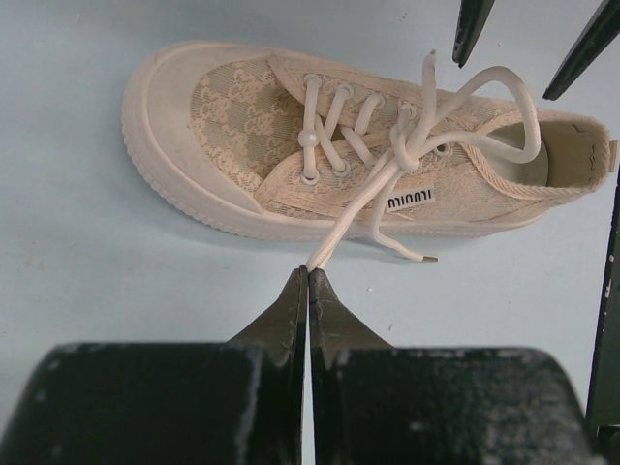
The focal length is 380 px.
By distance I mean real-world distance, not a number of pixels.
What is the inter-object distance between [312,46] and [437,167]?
11.8 cm

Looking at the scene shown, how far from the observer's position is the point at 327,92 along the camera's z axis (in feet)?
0.598

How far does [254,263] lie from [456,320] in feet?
0.482

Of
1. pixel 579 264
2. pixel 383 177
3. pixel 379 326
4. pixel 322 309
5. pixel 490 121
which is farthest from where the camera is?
pixel 579 264

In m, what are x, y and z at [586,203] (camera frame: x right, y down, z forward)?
(0.218, -0.025, 0.299)

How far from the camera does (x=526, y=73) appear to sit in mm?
283

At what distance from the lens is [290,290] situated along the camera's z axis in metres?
0.122

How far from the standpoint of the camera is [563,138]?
207mm

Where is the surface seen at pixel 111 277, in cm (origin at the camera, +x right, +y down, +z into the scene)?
(-10.8, 2.3, 20.2)

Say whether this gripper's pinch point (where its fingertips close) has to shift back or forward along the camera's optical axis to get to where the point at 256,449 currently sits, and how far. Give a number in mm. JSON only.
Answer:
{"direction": "back", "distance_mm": 110}

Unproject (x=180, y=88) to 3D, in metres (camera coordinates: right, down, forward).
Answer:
(-0.058, -0.064, 0.164)

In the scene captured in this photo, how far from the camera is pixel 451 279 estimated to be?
26.3 centimetres

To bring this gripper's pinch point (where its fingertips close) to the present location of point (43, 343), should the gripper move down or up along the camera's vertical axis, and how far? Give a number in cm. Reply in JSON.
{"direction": "down", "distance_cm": 3.8}

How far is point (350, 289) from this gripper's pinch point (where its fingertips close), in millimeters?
96

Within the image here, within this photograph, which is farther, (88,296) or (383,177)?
(88,296)

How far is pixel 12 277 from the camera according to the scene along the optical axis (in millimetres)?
190

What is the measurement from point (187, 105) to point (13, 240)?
0.384 ft

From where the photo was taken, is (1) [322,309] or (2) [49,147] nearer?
(1) [322,309]

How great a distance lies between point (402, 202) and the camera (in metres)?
0.186

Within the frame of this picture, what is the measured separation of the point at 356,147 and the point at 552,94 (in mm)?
82

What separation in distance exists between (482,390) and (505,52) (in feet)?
1.028

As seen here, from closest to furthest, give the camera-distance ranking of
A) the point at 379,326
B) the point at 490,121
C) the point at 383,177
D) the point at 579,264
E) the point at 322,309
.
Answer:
the point at 322,309 < the point at 383,177 < the point at 490,121 < the point at 379,326 < the point at 579,264

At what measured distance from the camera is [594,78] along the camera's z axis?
0.302 metres

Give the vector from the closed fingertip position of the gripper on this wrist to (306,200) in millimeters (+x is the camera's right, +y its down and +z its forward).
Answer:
(-1, -35, 33)

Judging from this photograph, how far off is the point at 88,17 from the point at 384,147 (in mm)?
172

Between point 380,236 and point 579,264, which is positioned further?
point 579,264

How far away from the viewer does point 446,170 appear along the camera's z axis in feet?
0.589
